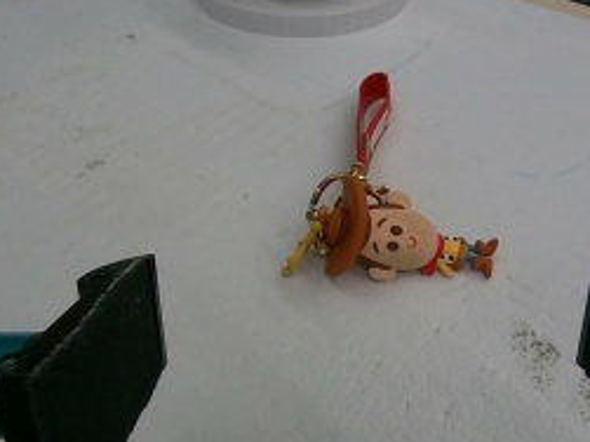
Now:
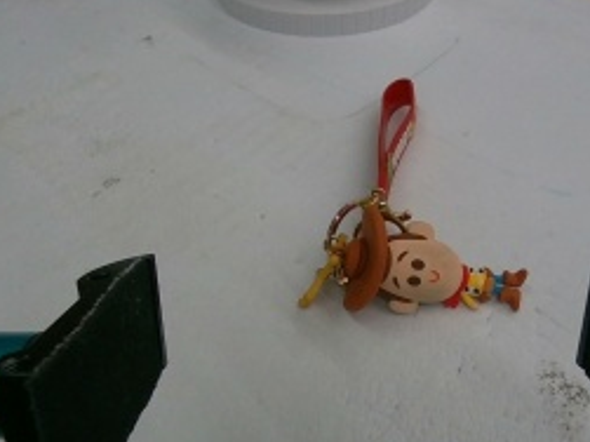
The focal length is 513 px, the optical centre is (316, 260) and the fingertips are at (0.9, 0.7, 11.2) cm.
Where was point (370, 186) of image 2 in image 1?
[349, 164]
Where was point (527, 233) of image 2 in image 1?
[497, 210]
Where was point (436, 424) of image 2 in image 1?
[415, 379]
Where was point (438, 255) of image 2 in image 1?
[415, 222]
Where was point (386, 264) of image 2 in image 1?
[366, 232]
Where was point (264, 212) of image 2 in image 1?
[247, 192]
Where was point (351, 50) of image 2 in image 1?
[328, 50]
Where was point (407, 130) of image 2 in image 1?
[384, 118]
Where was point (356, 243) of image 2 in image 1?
[337, 212]
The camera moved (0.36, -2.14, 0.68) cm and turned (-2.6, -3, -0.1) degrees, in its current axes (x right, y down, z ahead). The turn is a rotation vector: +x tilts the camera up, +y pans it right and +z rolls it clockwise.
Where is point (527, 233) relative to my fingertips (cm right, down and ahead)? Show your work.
In image 1: (497, 210)
Lens distortion: small
Without the rotation = (497, 210) rotated by (2.6, 3, 0.1) degrees = (529, 185)
Parallax in y = 185 - 233 = -48 px
Pixels from centre = 185 - 260 = -75 px
Depth = (focal length * move down - pixels from centre * move ahead) / parallax = (513 * (-2.14) - (-75) * 0.68) / (-48) = (-1097.82 - (-51)) / (-48) = -1046.82 / (-48) = 21.8 cm
Right of the camera = (x - centre x) * depth / focal length = (527 - 316) * 21.8 / 513 = 9.0 cm
Down from the camera = (y - centre y) * depth / focal length = (233 - 260) * 21.8 / 513 = -1.1 cm
Offset = (right, down, depth) - fingertips = (9.0, -1.1, 21.8) - (0.9, 0.7, 11.2) = (8.1, -1.8, 10.6) cm
Between the fingers? no
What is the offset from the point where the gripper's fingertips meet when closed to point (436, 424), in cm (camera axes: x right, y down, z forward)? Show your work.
In image 1: (415, 379)
Lens distortion: small
Without the rotation = (415, 379) rotated by (2.6, 3, 0.1) degrees = (442, 356)
Parallax in y = 356 - 424 = -68 px
Pixels from centre = 356 - 260 = 96 px
Depth = (focal length * move down - pixels from centre * move ahead) / parallax = (513 * (-2.14) - 96 * 0.68) / (-68) = (-1097.82 - 65.28) / (-68) = -1163.1 / (-68) = 17.1 cm
Right of the camera = (x - centre x) * depth / focal length = (436 - 316) * 17.1 / 513 = 4.0 cm
Down from the camera = (y - centre y) * depth / focal length = (424 - 260) * 17.1 / 513 = 5.5 cm
Offset = (right, down, depth) - fingertips = (4.0, 5.5, 17.1) - (0.9, 0.7, 11.2) = (3.1, 4.8, 5.9) cm
Between the fingers? no
